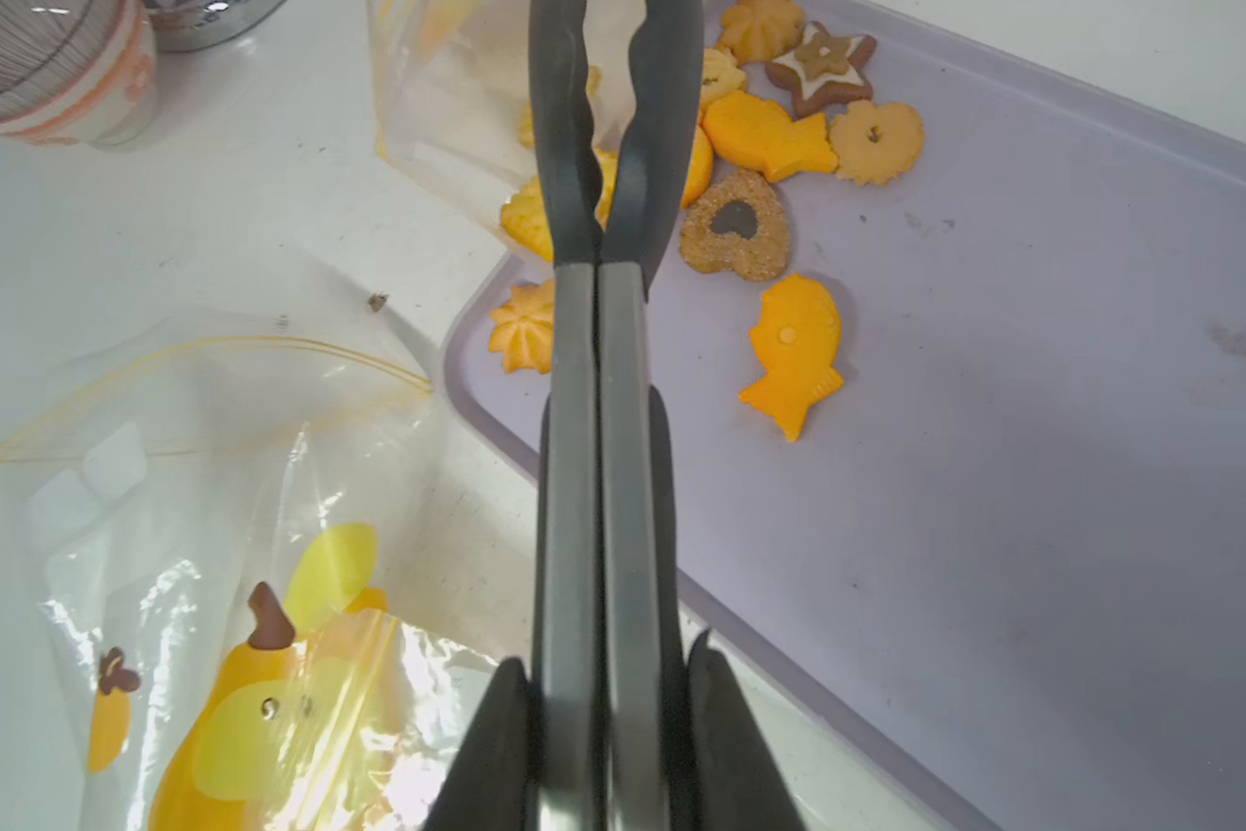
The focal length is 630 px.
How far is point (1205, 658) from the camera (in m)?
0.21
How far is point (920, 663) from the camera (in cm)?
22.0
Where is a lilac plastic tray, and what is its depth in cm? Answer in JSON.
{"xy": [1076, 557], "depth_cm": 22.4}
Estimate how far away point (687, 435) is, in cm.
26.2
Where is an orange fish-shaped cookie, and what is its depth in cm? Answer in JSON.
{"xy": [794, 338], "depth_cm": 26.3}
